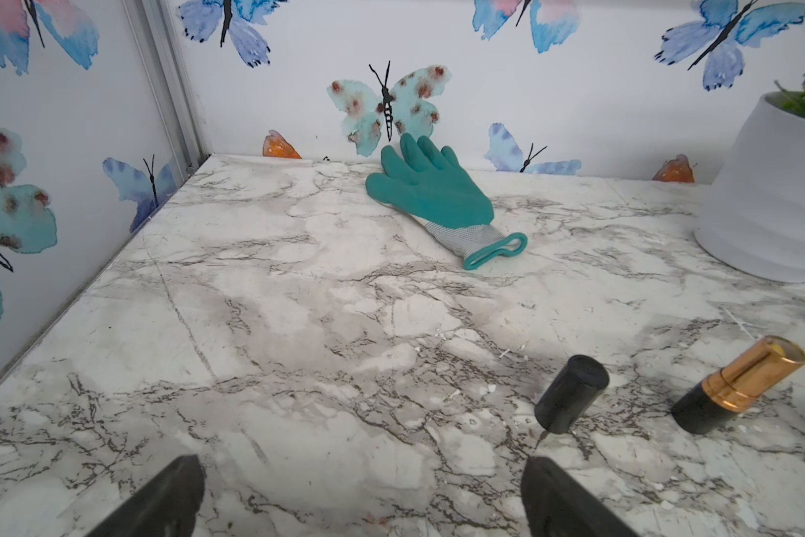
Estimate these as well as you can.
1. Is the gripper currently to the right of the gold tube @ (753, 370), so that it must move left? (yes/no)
no
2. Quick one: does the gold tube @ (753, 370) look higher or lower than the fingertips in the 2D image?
higher
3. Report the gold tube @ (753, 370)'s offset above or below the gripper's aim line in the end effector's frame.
2.2 centimetres down
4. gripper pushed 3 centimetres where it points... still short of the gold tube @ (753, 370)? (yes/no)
yes
